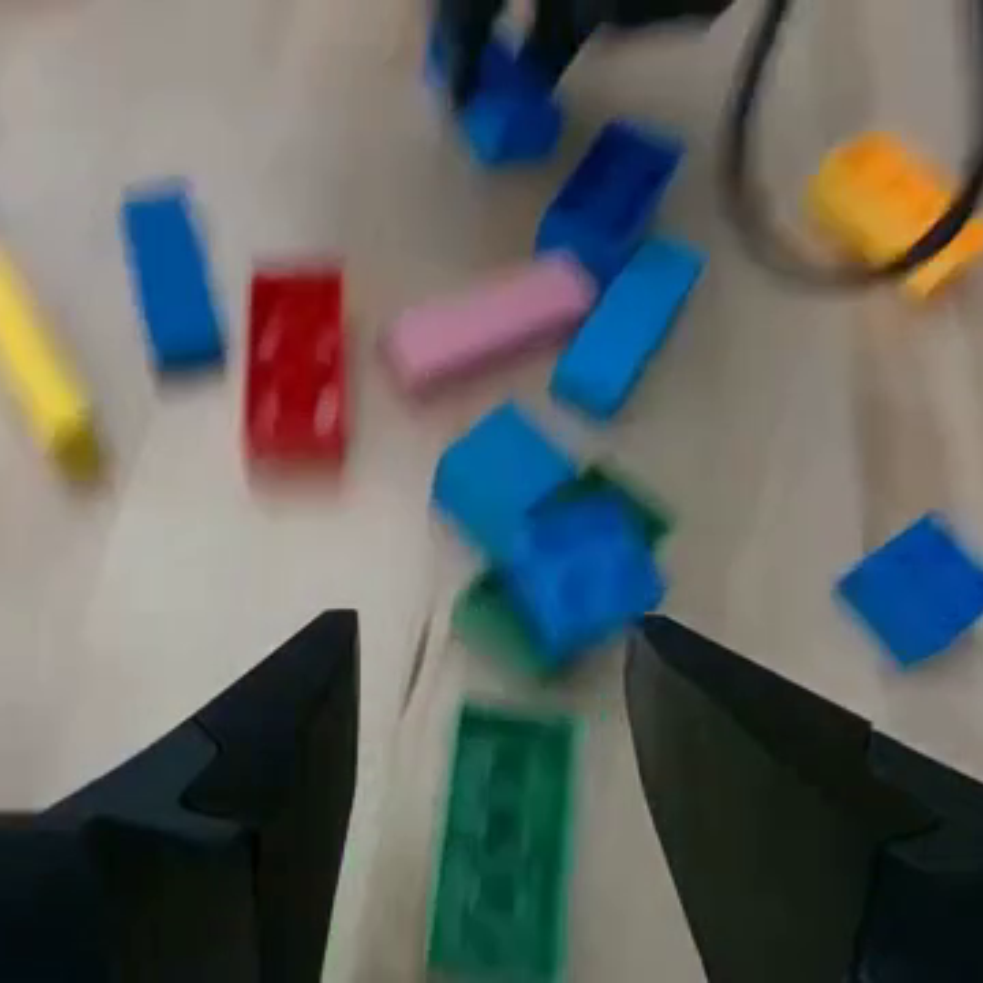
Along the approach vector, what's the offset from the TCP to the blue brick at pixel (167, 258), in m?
About 0.215 meters
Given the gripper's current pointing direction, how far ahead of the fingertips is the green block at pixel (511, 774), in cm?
About 9.1 centimeters
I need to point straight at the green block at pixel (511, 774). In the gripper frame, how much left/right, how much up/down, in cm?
2.1 centimeters to the right, 8.7 centimeters down
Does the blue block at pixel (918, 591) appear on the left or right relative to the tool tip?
Right
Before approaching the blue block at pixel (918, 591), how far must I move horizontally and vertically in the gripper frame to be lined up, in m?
0.143 meters to the right, 0.057 meters down
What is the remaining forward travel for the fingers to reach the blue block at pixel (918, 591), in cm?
About 13.5 centimeters
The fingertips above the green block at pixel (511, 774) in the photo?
Yes
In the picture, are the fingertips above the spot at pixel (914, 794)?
Yes
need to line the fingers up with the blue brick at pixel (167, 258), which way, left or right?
Left
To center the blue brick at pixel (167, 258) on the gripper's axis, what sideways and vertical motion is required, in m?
0.087 meters to the left, 0.030 meters up
